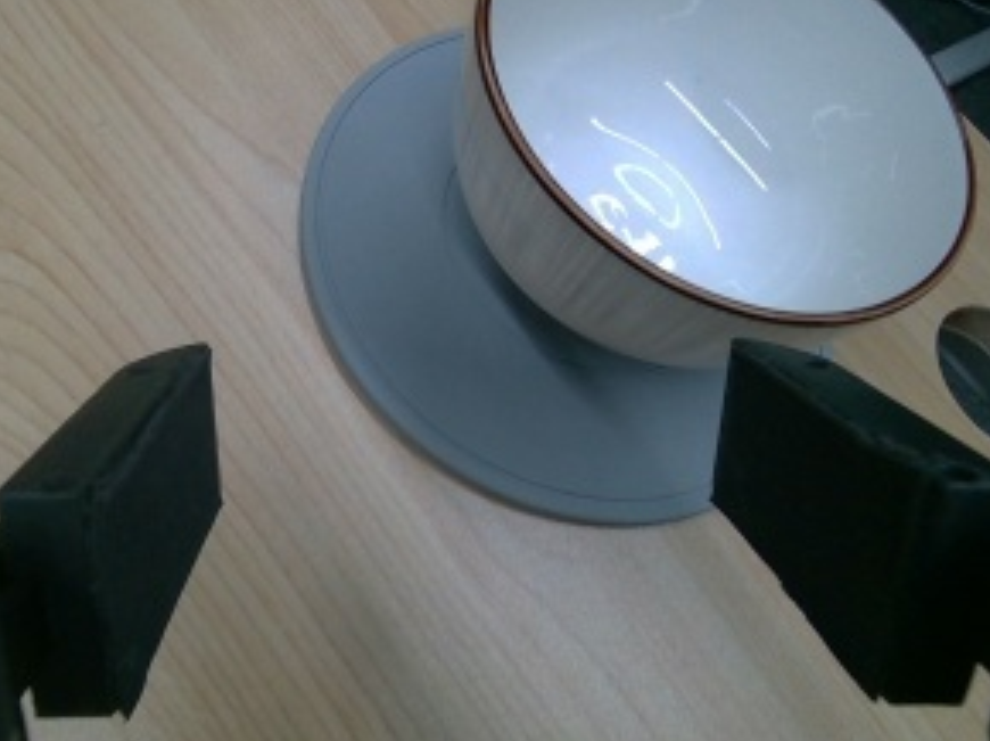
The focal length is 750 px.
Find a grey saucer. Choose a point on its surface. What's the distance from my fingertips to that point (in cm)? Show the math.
Where the fingertips would meet: at (467, 377), depth ≈ 11.2 cm
Grey saucer: at (568, 428), depth ≈ 18.8 cm
Ahead = object depth - fingertip depth = 18.8 - 11.2 = 7.6 cm
Right of the fingertips ≈ 3.2 cm
Down from the fingertips ≈ 1.7 cm
Straight-line distance = √(ahead² + right² + down²) = √(7.6² + 3.2² + 1.7²) = 8.4 cm
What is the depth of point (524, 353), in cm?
19.4
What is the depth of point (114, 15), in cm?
21.3
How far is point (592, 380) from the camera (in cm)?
19.5
